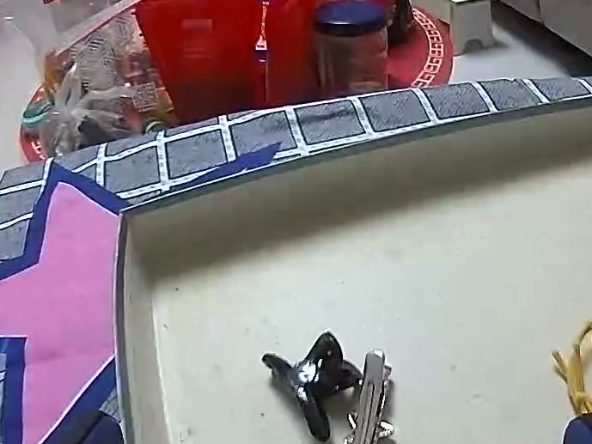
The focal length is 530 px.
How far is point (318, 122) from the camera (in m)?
0.326
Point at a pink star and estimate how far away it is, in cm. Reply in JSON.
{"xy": [37, 294], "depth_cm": 24.6}
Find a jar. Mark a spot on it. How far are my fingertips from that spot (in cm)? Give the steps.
Where the fingertips would meet: pixel (342, 401), depth ~ 13.1 cm
Jar: pixel (350, 45), depth ~ 60.6 cm
Forward = object depth - fingertip depth = 60.6 - 13.1 = 47.5 cm
Right of the fingertips ~ 1.0 cm
Down from the fingertips ~ -29.9 cm
Straight-line distance = sqrt(forward**2 + right**2 + down**2) = sqrt(47.5**2 + 1.0**2 + (-29.9)**2) = 56.1 cm
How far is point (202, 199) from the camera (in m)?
0.240
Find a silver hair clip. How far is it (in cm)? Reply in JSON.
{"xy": [368, 440], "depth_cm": 17.9}
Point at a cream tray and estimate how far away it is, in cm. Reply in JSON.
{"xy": [509, 209], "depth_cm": 26.1}
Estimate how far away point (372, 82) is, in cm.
65.1
